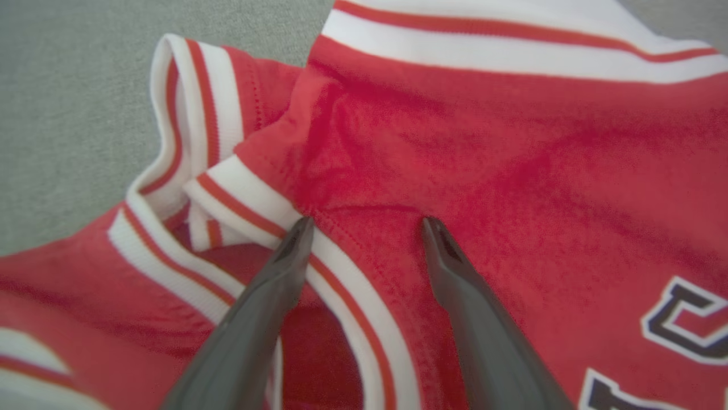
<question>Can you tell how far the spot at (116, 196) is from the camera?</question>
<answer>~96 mm</answer>
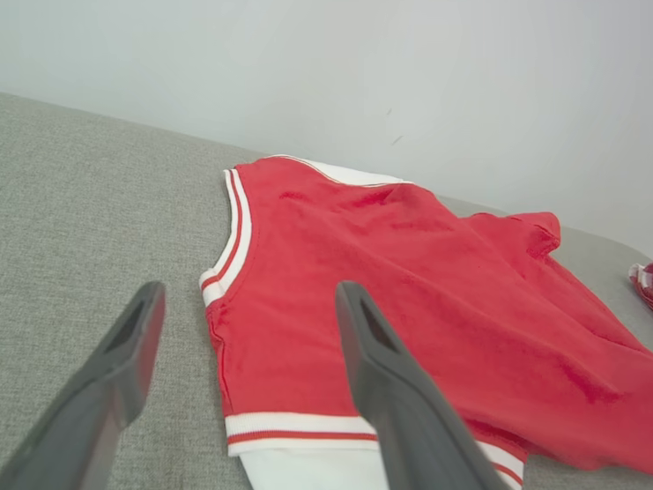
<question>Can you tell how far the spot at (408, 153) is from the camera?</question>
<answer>~675 mm</answer>
